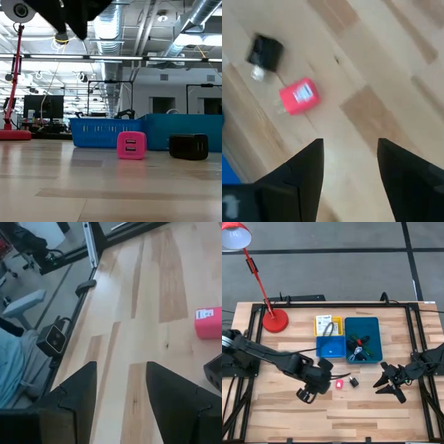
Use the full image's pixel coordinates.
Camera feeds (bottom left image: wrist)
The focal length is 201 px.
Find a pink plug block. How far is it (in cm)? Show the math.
Location: (213, 322)
Edge pixels: (219, 306), (219, 338)
Size in the image = 338 − 306 = 32 px
Physical size ≈ 4.0 cm
Depth = focal length × physical size ÷ size in the image = 201 × 4.0 ÷ 32 = 25.1 cm
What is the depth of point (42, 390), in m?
0.354
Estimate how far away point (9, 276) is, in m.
3.935
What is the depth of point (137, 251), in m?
0.543
